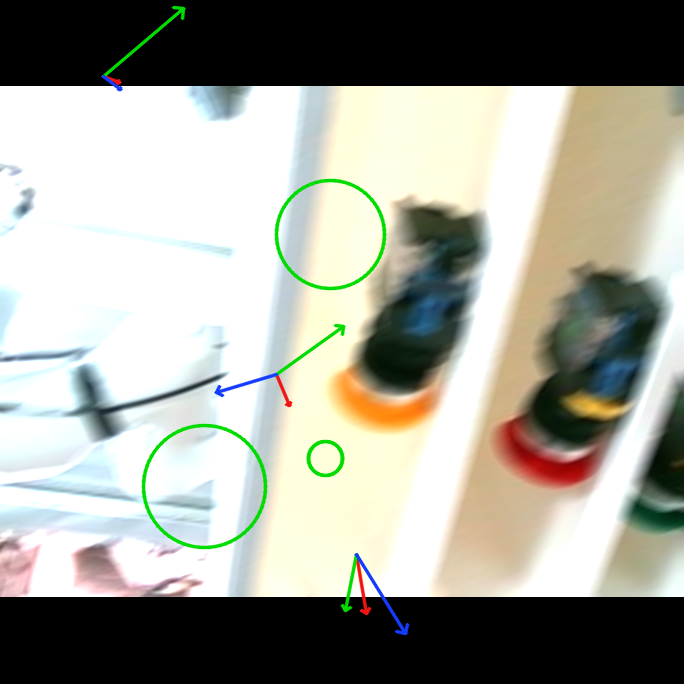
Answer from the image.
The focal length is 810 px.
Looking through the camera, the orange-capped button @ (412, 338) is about 262 mm away.
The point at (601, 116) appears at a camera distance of 266 mm.
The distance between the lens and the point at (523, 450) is 292 mm.
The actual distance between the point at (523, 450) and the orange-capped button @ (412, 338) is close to 68 mm.
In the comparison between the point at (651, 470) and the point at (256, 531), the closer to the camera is the point at (256, 531).
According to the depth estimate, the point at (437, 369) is 277 mm from the camera.
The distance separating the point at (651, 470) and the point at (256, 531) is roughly 163 mm.
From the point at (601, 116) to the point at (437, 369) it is 100 mm.
